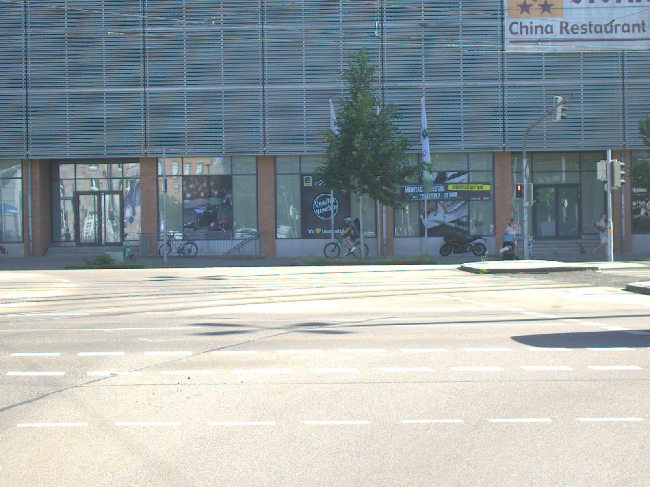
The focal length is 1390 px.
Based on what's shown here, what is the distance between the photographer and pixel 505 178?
6280 cm

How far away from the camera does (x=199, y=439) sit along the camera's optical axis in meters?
9.57

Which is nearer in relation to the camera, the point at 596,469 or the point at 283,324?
the point at 596,469

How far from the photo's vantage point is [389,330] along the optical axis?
17595 millimetres

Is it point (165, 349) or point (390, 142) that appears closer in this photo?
point (165, 349)

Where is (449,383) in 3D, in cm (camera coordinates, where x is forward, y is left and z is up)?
(1261, -113, -126)

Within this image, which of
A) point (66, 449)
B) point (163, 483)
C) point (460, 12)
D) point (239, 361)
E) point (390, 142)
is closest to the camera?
point (163, 483)

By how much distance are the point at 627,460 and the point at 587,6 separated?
54968mm

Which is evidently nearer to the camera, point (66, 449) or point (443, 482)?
point (443, 482)

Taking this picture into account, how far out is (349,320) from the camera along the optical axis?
19417mm

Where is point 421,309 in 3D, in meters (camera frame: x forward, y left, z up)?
(21.35, -1.49, -1.01)

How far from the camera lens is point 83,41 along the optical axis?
62.9 m

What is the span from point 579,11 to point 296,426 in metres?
54.2

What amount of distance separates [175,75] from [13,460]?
55.2m

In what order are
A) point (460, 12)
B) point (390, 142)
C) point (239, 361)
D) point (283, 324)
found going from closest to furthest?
point (239, 361)
point (283, 324)
point (390, 142)
point (460, 12)

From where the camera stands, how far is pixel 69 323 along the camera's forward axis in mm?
18790

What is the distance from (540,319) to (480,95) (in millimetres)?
43336

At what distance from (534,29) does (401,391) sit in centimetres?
5176

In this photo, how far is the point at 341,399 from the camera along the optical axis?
1161cm

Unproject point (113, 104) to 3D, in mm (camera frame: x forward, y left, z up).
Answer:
(62924, 9578, 6232)

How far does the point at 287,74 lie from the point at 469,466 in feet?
179

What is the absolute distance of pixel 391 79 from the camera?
62.4m

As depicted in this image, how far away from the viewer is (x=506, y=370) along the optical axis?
44.1 ft
